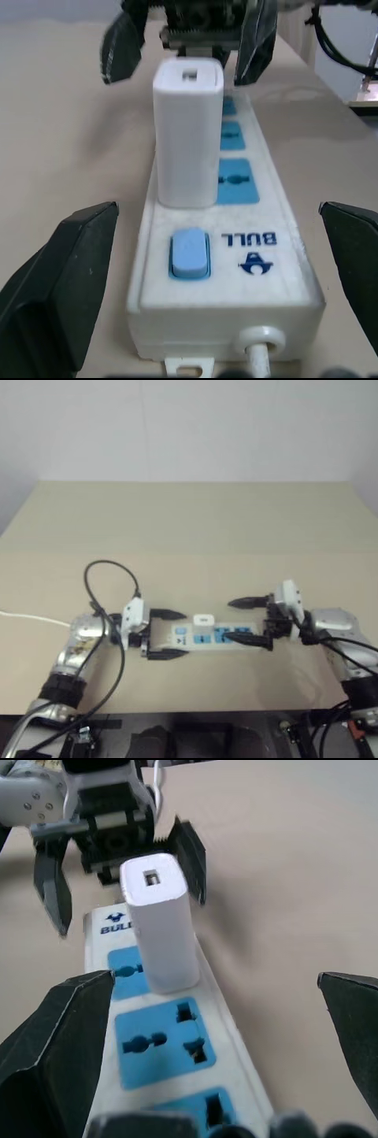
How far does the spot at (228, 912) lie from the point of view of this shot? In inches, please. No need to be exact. Around 10in
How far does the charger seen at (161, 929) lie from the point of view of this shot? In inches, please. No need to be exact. Around 5in
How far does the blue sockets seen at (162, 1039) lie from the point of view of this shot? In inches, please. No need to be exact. Around 5in
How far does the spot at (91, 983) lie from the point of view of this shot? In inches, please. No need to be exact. Around 3in
